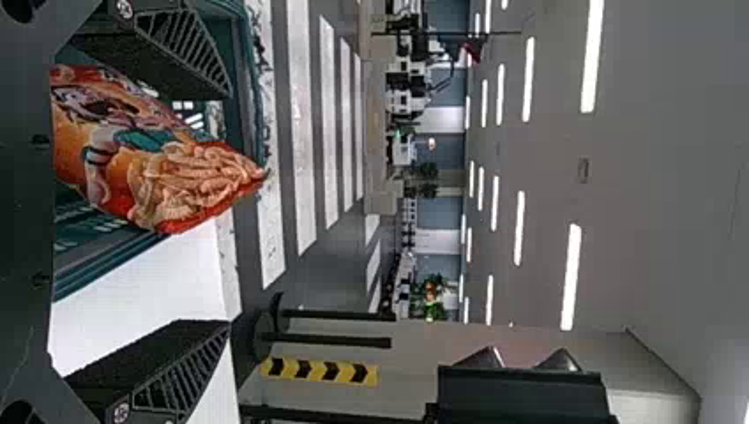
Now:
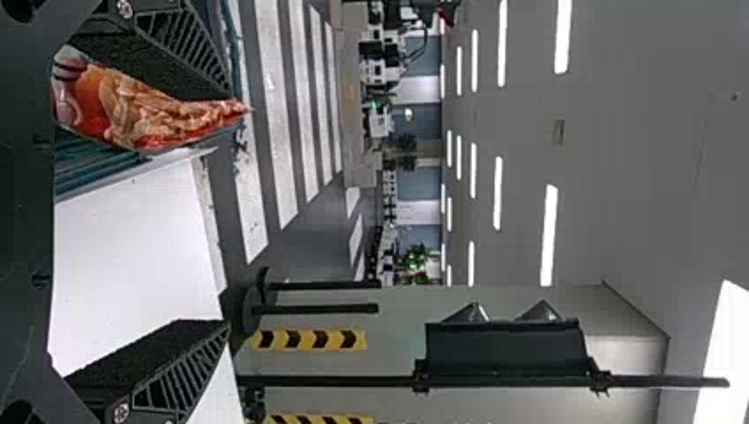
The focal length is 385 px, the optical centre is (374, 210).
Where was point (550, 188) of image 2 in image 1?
[573, 227]
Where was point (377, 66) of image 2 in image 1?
[402, 96]
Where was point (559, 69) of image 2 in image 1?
[585, 108]
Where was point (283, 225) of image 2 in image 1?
[301, 250]
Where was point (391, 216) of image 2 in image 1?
[409, 244]
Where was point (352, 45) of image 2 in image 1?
[379, 74]
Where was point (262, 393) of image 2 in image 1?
[268, 422]
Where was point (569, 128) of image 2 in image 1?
[595, 167]
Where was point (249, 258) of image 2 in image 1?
[266, 283]
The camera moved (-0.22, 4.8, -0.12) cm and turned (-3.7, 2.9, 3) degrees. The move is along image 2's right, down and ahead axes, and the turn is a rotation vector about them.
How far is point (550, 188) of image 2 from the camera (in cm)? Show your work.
In image 1: (573, 227)
Lens distortion: small
With the camera's turn undone = (573, 227) rotated by (3.7, -2.9, -3) degrees = (549, 192)
Shift in y = 192 - 188 = 4 px, too small to triangulate
Depth ≈ 418.8 cm
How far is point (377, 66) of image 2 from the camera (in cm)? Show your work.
In image 1: (402, 96)
Lens distortion: small
With the camera's turn undone = (402, 96) rotated by (3.7, -2.9, -3) degrees = (376, 68)
Shift in y = 68 - 66 = 2 px, too small to triangulate
Depth ≈ 875.7 cm
